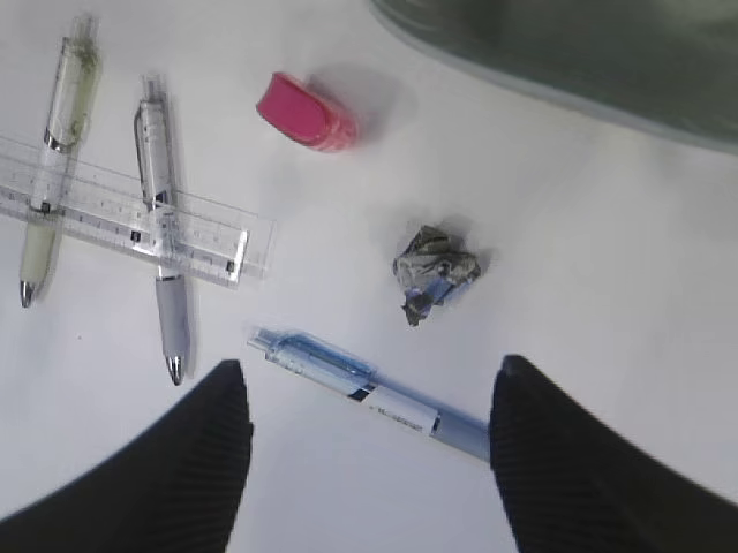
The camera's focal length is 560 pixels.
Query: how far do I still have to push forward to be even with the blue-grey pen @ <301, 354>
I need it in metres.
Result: 0.120 m forward.
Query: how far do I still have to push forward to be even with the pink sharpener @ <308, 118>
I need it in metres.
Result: 0.118 m forward.
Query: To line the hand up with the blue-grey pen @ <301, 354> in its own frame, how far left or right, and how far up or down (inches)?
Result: Aligning the claw with the blue-grey pen @ <301, 354> in the gripper frame takes 1.1 in to the left and 3.0 in down.
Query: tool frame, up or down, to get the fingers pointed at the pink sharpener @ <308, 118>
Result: In the end effector's frame, the vertical direction toward the pink sharpener @ <308, 118> is up.
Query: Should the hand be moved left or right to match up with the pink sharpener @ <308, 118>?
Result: Confirmed: left.
